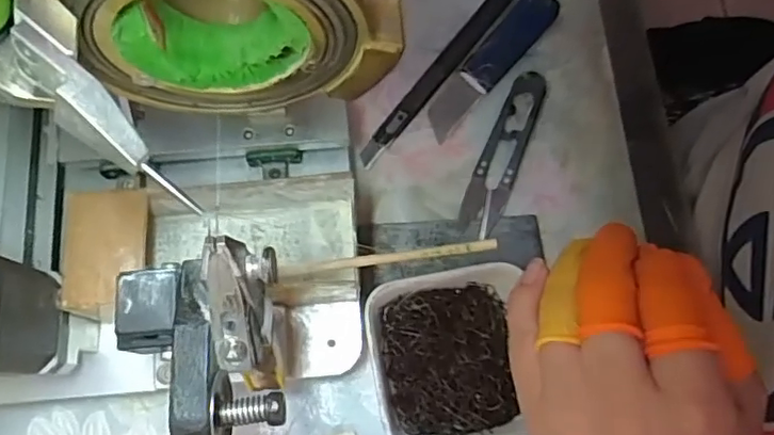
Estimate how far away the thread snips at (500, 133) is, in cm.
33.3
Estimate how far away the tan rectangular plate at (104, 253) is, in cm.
26.1
